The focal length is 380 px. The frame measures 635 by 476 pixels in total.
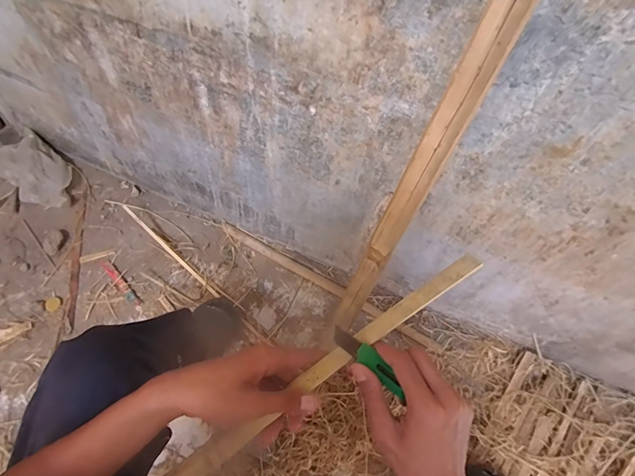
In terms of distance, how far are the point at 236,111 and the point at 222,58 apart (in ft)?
0.353

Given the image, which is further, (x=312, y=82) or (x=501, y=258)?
(x=501, y=258)

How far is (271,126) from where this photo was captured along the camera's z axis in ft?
2.446

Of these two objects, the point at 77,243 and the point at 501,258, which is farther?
the point at 77,243

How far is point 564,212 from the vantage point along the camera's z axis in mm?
644

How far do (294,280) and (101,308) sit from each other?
519 millimetres

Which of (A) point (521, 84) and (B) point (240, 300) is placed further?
(B) point (240, 300)

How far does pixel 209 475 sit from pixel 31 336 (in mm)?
565

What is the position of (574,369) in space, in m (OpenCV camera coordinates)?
(0.640, 0.330, 0.996)

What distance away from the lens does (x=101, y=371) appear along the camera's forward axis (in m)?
0.420

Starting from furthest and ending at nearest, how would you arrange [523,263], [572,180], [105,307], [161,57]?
[105,307], [523,263], [161,57], [572,180]

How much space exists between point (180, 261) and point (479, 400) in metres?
0.838

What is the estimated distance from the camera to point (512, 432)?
88.2 cm

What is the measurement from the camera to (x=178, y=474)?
37.2cm

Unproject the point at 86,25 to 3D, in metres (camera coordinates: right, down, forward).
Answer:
(-0.447, -0.408, 0.709)

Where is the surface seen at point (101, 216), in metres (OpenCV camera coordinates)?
(-0.642, -0.064, 1.080)

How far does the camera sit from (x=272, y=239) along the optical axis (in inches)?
43.26

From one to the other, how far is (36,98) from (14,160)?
0.212 metres

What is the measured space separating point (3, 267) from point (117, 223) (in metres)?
0.314

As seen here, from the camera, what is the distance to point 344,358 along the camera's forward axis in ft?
1.249

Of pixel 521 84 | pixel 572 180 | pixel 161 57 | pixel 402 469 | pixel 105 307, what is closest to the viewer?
pixel 402 469

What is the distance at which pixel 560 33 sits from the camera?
45.8 centimetres

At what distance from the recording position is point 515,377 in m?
0.963
